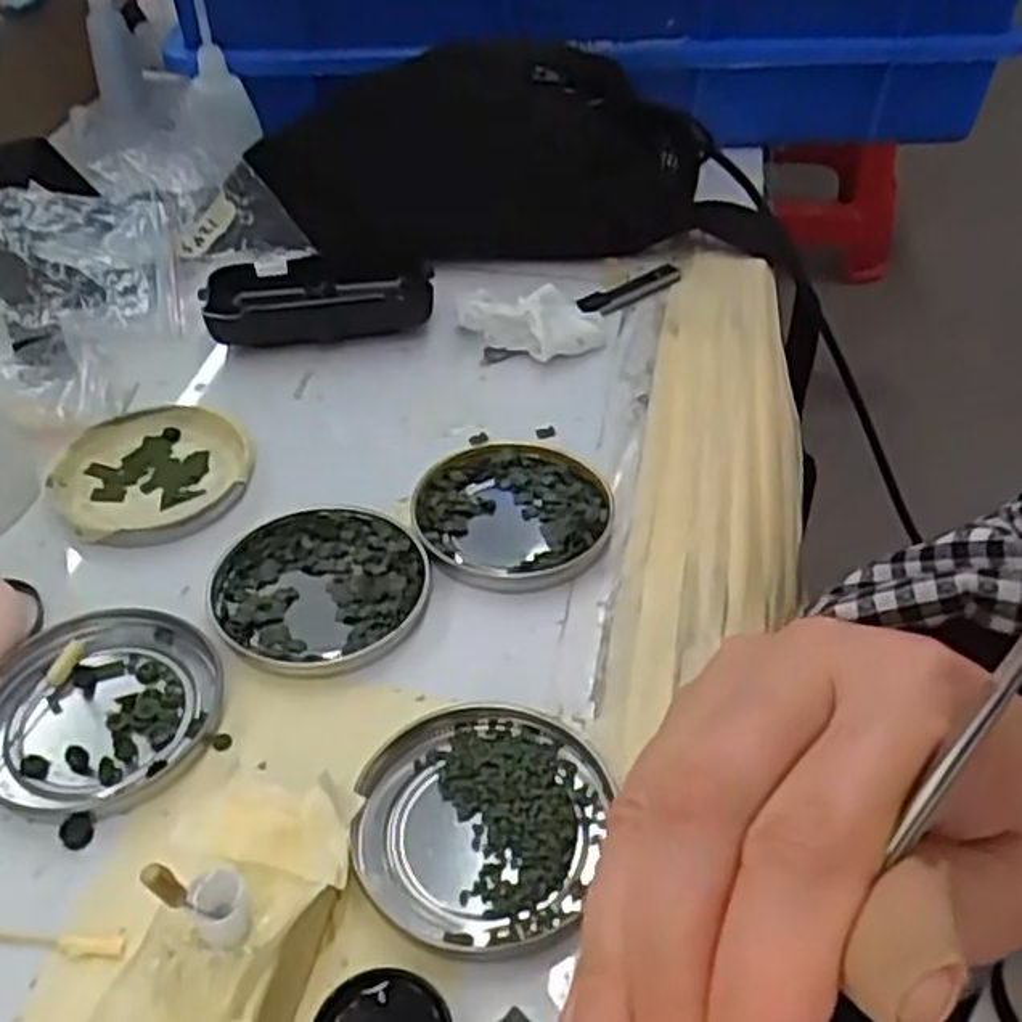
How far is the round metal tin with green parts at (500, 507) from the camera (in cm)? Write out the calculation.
Endpoints: (410, 516), (613, 516)
Real span ≈ 8.2 cm
Span in the image = 613 - 410 = 203 px
Focal length ≈ 990 px
Distance from the camera = focal length · real span / span in the image = 990 · 8.2 / 203 = 40.0 cm
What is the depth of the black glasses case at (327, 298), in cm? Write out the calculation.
Endpoints: (201, 309), (433, 291)
Real span ≈ 11.8 cm
Span in the image = √((433 - 201)² + (309 - 291)²) = 233 px
Distance from the camera = focal length · real span / span in the image = 990 · 11.8 / 233 = 50.1 cm
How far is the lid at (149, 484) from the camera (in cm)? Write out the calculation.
Endpoints: (53, 506), (249, 441)
Real span ≈ 8.7 cm
Span in the image = √((249 - 53)² + (506 - 441)²) = 206 px
Distance from the camera = focal length · real span / span in the image = 990 · 8.7 / 206 = 41.8 cm
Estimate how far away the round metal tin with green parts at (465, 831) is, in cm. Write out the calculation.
Endpoints: (351, 831), (605, 831)
Real span ≈ 7.7 cm
Span in the image = 605 - 351 = 254 px
Distance from the camera = focal length · real span / span in the image = 990 · 7.7 / 254 = 30.0 cm
